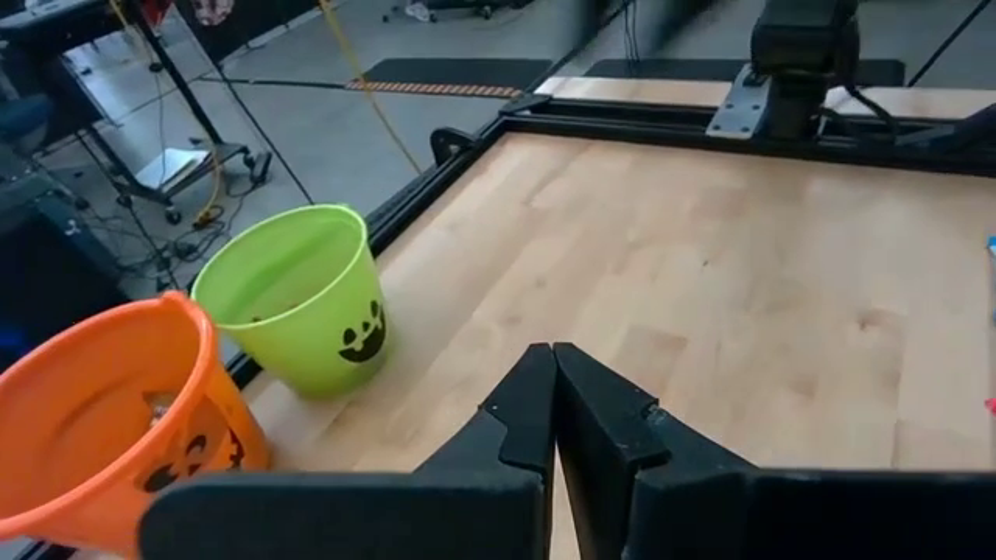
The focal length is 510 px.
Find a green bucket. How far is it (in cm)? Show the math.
Position in the image: (288, 294)
Endpoints: (248, 230), (381, 363)
Size in the image = √((381 − 248)² + (363 − 230)²) = 188 px
Actual size ≈ 16.7 cm
Distance from the camera = focal length × actual size / size in the image = 510 × 16.7 / 188 = 45.3 cm
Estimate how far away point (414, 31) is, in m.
4.36
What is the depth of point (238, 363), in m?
0.48
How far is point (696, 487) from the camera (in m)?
0.04
